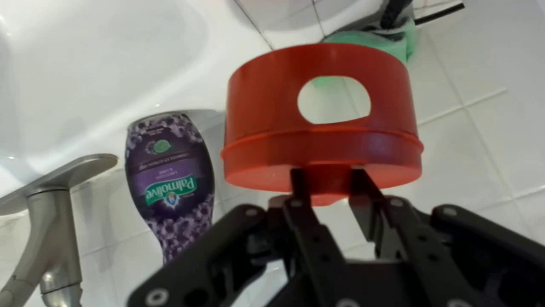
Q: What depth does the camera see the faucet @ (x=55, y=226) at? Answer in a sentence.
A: Looking through the camera, the faucet @ (x=55, y=226) is about 46.4 centimeters away.
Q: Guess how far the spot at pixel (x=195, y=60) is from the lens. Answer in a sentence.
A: The spot at pixel (x=195, y=60) sits 30.9 centimeters from the camera.
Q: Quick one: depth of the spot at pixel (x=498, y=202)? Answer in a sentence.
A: The camera depth at the spot at pixel (x=498, y=202) is 33.6 centimeters.
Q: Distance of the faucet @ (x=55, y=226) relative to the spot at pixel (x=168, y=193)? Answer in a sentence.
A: The distance from the spot at pixel (x=168, y=193) to the faucet @ (x=55, y=226) is 23.5 centimeters.
